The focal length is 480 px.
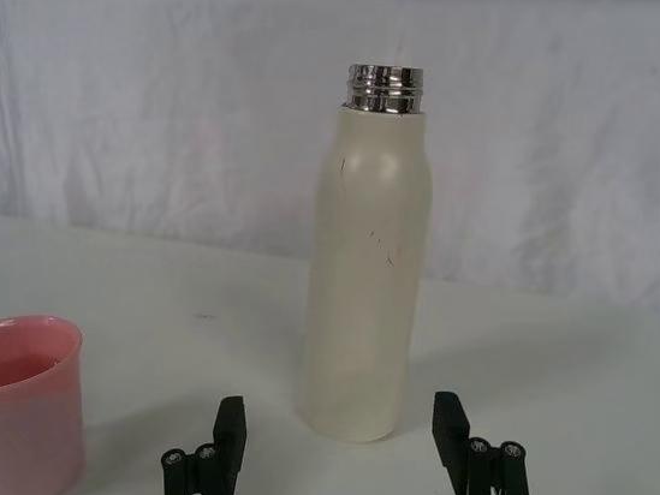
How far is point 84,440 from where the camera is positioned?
0.27 meters

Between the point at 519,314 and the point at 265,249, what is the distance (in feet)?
1.08

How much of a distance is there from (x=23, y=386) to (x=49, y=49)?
559 mm

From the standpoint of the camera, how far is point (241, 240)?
2.119 feet

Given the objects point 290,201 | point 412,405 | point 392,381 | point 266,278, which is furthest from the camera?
point 290,201

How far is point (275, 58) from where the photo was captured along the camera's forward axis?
55.7 centimetres

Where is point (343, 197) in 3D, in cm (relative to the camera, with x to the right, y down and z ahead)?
(0.7, -2.5, 24.2)

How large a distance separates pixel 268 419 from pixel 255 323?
0.417 feet

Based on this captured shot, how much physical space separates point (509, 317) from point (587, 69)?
0.28 metres

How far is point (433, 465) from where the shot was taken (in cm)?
29.1

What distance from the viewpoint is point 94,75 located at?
1.999 feet

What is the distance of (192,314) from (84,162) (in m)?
0.35

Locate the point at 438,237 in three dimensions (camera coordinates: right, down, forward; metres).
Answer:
(0.136, -0.013, 0.598)

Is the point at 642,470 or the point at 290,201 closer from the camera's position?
the point at 642,470

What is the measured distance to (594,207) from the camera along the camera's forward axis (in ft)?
1.83

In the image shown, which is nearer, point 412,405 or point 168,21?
point 412,405

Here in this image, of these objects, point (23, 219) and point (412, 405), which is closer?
point (412, 405)

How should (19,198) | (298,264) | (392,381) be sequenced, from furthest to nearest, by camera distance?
(19,198) > (298,264) > (392,381)

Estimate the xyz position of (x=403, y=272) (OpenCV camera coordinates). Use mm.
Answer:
(39, 13, 256)

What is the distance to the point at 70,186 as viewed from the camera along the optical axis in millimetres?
671

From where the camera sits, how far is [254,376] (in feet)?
1.18

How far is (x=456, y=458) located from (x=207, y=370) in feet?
0.84

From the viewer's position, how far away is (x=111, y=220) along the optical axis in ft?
2.22
